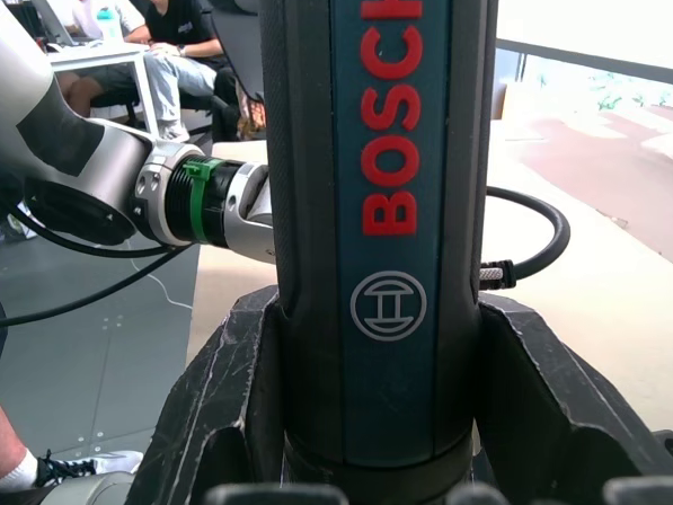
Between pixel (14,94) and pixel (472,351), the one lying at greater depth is pixel (14,94).
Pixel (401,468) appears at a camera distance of 2.9 inches.
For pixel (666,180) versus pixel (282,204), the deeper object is pixel (666,180).
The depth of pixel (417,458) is 2.9 inches.
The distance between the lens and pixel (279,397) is 3.1 inches.
